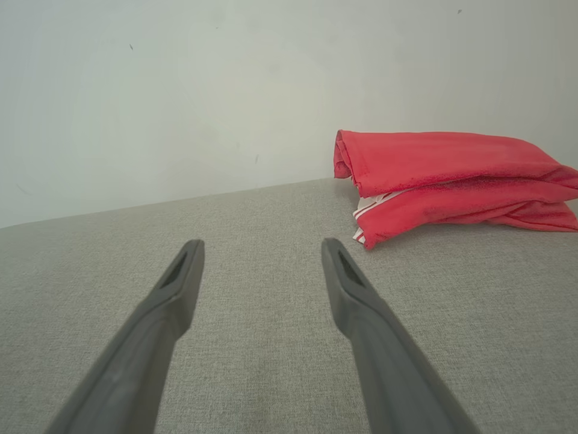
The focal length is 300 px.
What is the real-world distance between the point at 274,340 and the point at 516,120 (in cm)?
60.8

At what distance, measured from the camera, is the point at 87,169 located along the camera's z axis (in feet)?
1.994

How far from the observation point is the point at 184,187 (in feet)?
2.040

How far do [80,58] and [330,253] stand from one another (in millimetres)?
653

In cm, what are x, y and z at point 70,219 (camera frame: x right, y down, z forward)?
(-35.6, 0.4, 45.6)

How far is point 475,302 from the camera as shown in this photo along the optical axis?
20.5cm

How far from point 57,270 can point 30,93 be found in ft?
1.501

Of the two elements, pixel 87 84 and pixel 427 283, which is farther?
pixel 87 84

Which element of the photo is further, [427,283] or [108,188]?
[108,188]

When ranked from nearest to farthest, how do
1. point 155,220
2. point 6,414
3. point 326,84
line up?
point 6,414 → point 155,220 → point 326,84

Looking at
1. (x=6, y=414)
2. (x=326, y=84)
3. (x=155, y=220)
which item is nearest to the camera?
(x=6, y=414)

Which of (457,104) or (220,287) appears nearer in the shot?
(220,287)

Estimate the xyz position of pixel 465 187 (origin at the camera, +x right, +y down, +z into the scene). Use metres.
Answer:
(0.157, -0.026, 0.272)

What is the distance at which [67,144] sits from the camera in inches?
23.13

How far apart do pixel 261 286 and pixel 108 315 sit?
133mm

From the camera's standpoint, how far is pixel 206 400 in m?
0.167

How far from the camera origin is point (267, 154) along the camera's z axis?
59.2 centimetres

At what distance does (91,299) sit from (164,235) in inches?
4.28

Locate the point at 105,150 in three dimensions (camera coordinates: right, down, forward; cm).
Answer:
(-37.8, -13.7, 59.2)

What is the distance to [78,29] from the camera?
19.96 inches

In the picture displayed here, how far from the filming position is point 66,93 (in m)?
0.549

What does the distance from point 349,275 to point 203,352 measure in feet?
0.492

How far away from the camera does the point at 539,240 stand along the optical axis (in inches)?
10.02
